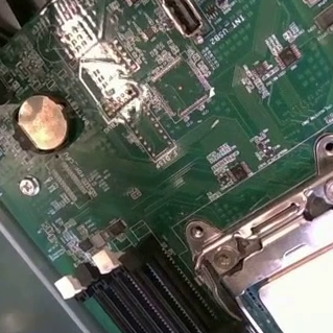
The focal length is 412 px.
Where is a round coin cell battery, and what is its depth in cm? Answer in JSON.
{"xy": [43, 121], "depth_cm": 14.8}
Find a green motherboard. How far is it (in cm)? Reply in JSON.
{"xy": [258, 97], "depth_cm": 13.6}
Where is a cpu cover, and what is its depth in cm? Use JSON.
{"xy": [278, 238], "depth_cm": 14.3}
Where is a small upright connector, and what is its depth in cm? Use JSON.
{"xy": [182, 10], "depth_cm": 12.1}
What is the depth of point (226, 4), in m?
0.129
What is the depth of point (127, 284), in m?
0.164
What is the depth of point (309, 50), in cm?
12.8
